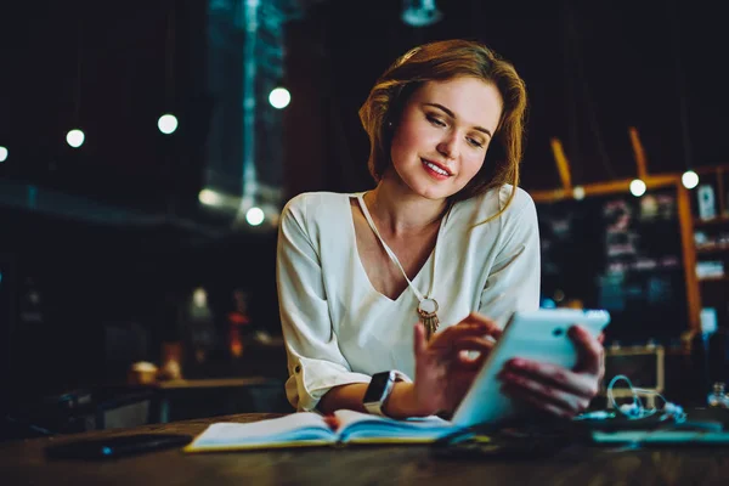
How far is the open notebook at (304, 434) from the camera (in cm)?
83.3
